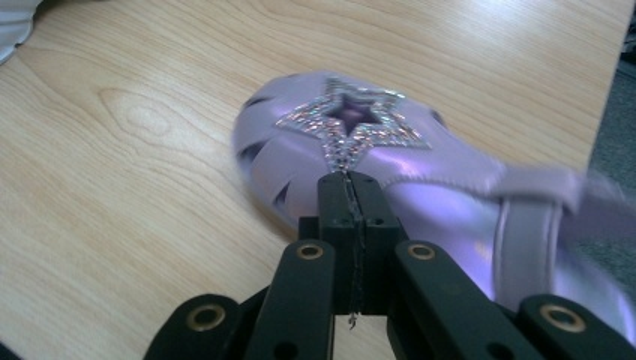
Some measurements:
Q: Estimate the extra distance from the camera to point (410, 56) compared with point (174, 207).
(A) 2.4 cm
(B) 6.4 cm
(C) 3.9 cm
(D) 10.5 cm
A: (C) 3.9 cm
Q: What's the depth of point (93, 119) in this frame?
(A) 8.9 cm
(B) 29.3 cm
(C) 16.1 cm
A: (C) 16.1 cm
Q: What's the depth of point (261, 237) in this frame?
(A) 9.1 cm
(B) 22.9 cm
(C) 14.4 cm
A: (C) 14.4 cm
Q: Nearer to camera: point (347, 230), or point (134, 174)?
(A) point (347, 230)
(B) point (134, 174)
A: (A) point (347, 230)
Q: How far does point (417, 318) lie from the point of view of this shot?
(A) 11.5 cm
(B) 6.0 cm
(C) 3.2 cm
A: (B) 6.0 cm
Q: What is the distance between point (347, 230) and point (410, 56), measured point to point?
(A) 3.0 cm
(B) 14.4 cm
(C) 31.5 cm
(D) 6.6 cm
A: (B) 14.4 cm
